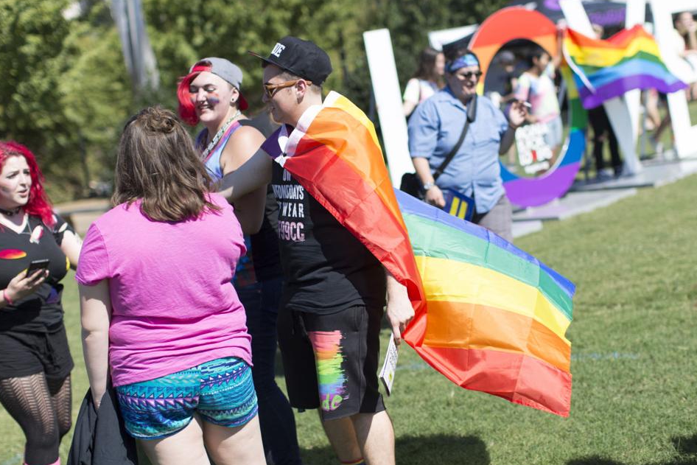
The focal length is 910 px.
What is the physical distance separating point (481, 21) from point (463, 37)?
20183mm

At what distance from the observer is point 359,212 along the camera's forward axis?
3717mm

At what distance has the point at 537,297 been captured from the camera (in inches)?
165

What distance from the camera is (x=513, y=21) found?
38.5 ft

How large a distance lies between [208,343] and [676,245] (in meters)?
6.67

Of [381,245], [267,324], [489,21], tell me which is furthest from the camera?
[489,21]

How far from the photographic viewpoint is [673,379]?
5.30m

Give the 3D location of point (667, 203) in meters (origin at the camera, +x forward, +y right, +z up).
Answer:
(11.03, 3.92, 0.35)

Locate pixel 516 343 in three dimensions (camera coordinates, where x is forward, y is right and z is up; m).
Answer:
(3.99, 0.75, -0.49)

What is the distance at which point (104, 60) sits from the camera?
28358 millimetres

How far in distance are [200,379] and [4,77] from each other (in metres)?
14.4

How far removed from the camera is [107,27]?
32.7m

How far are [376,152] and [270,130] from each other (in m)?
1.05

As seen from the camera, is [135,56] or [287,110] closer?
[287,110]

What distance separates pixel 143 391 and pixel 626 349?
387 cm

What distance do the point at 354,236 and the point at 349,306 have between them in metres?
0.30

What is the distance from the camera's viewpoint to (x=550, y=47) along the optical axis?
12339 mm

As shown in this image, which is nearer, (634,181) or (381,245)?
(381,245)

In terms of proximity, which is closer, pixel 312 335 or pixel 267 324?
pixel 312 335

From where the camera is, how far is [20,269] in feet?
14.4

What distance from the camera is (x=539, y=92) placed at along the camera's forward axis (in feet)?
42.0

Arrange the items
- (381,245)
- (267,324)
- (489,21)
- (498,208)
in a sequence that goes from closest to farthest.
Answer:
(381,245) → (267,324) → (498,208) → (489,21)

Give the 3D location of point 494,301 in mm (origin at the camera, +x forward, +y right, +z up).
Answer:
(4078, 658, -310)
